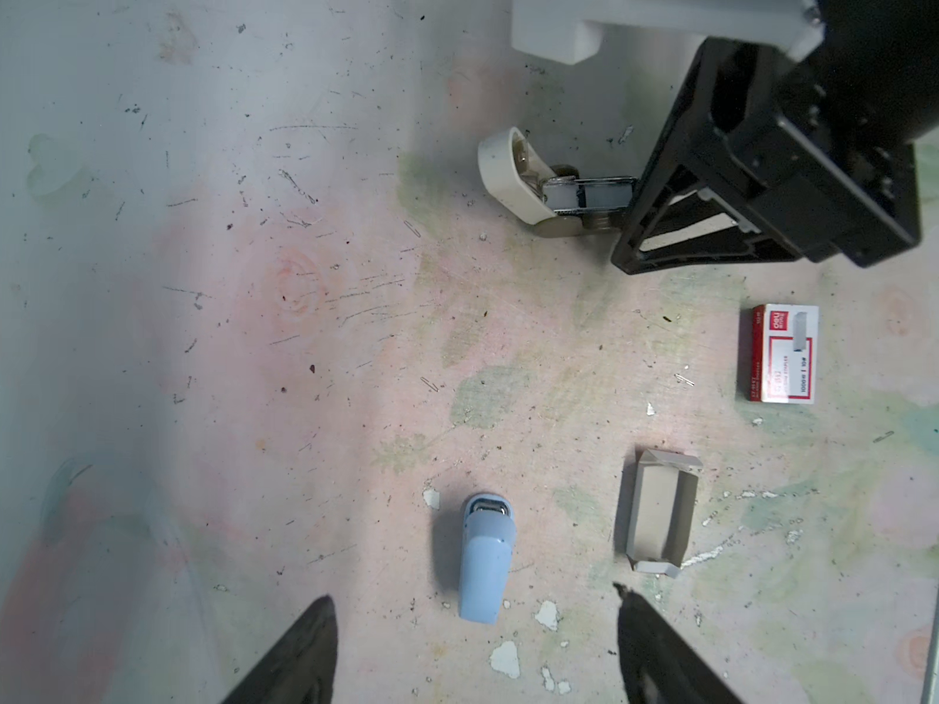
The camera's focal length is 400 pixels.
Would you need to subtract from the red-and-white box at pixel (781, 354)'s x-coordinate to reach the centre's x?
[A] yes
[B] no
A
Suppose you stand behind the camera facing the same way. Which shoulder, left or right, is the red-and-white box at pixel (781, 354) closer to?
[A] left
[B] right
B
